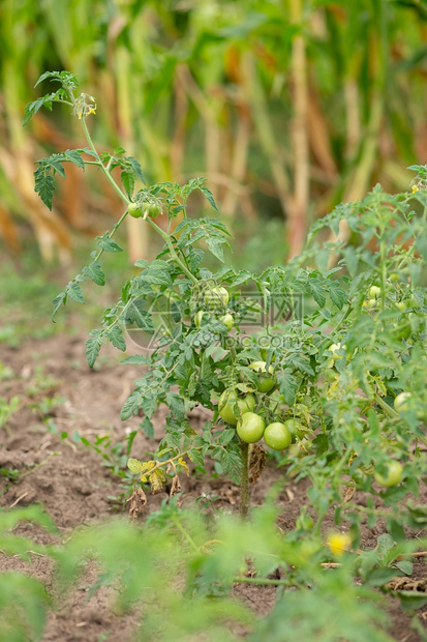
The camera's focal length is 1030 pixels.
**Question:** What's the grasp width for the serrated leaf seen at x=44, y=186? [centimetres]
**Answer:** 3.0 centimetres.

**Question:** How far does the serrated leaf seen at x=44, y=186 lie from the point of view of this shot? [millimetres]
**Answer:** 1513 millimetres.

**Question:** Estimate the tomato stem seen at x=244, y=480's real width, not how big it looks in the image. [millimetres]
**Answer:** 12 millimetres.

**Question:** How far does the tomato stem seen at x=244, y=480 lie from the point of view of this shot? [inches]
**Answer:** 64.6 inches.

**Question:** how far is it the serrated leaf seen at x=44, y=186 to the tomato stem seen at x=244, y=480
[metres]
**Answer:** 0.555 metres.

